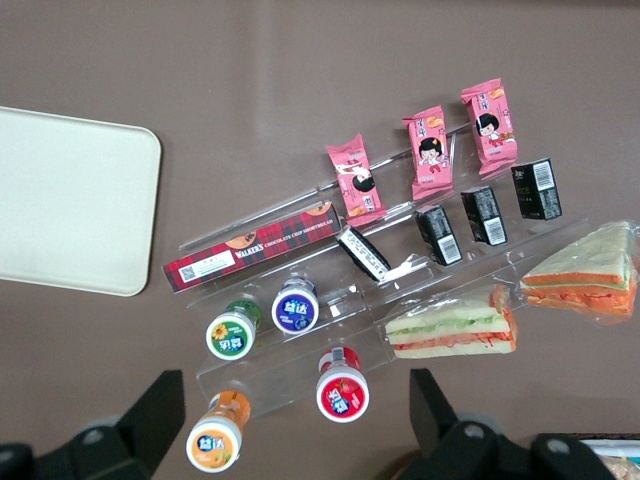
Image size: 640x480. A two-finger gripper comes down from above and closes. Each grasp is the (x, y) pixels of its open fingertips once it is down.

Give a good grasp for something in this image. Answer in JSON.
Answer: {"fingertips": [[528, 157], [543, 222]]}

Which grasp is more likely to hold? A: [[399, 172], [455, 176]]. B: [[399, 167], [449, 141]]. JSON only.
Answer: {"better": "B", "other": "blocked"}

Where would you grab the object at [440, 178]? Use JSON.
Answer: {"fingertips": [[399, 159], [449, 151]]}

